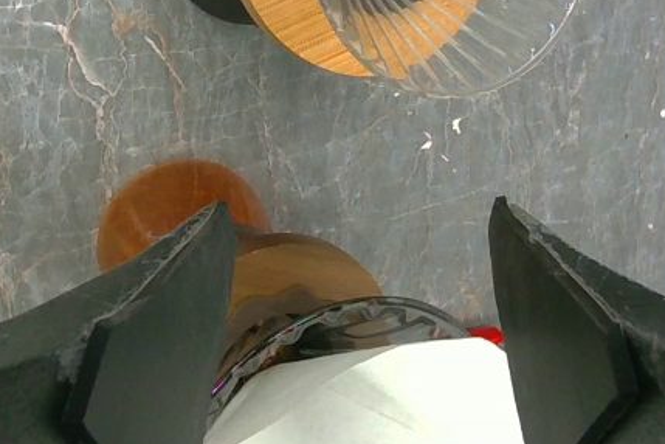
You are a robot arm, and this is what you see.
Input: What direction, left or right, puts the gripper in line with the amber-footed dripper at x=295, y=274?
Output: left
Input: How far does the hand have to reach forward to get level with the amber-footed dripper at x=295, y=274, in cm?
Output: 3.6 cm
